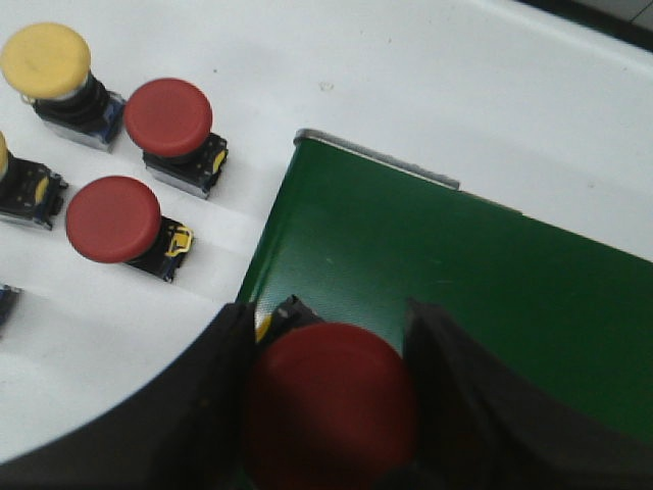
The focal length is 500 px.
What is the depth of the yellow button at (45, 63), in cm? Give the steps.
Physical size ≈ 3.6 cm
Endpoints: (45, 22), (45, 98)
Size in the image = 98 − 22 = 76 px
Distance = focal length × physical size / size in the image = 500 × 3.6 / 76 = 23.7 cm
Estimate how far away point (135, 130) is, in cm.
22.0
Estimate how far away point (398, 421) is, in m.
0.103
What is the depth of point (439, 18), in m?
0.341
